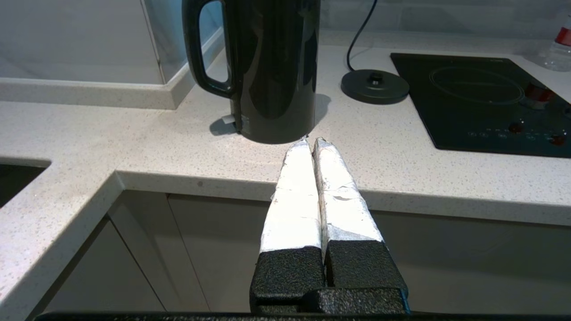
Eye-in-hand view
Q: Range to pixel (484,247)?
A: The distance between the camera and pixel (484,247) comes out to 458 mm.
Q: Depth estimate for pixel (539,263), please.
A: The distance from the camera to pixel (539,263) is 477 mm.
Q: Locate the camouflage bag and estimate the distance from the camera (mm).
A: I don't see any camouflage bag in this image.
